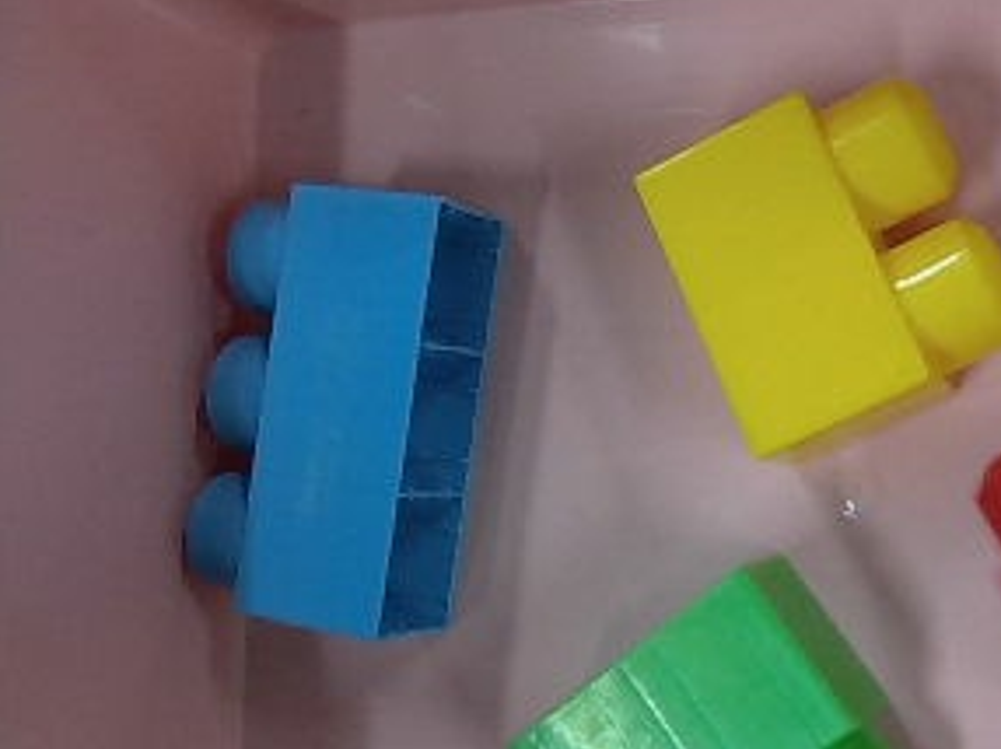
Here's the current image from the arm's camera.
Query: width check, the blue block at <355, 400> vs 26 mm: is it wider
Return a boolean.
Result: True
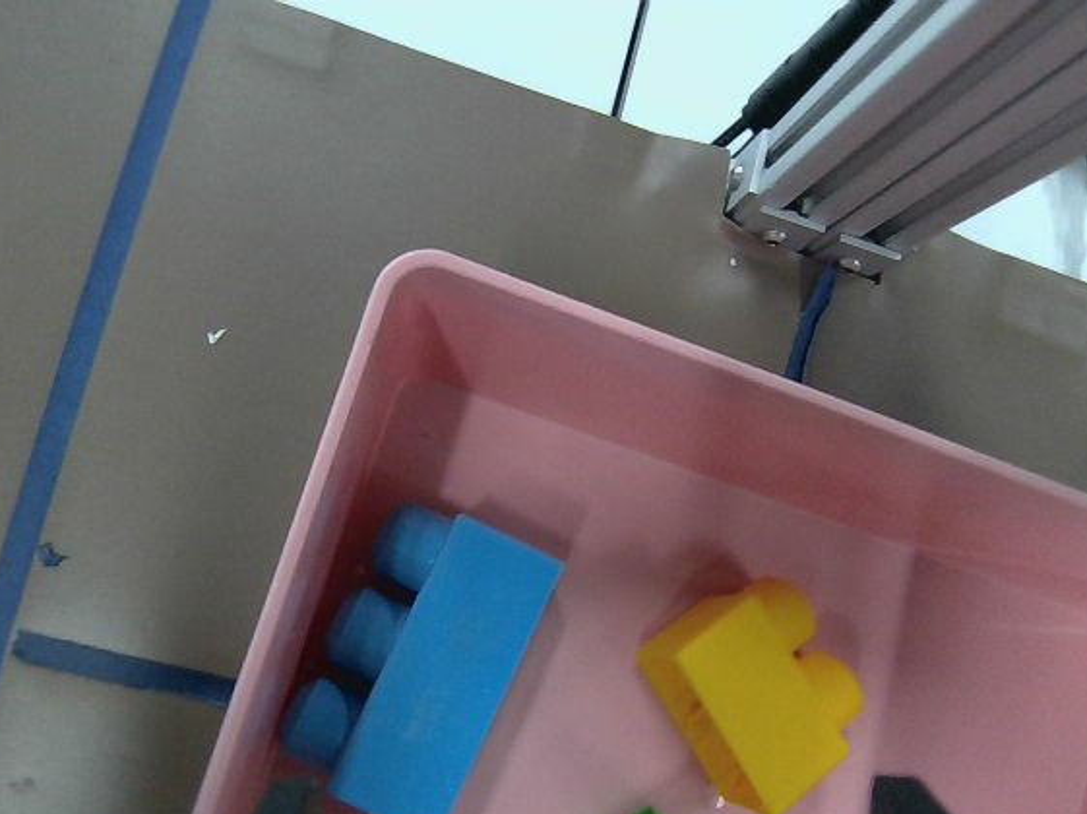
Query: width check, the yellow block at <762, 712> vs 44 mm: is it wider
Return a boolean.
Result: True
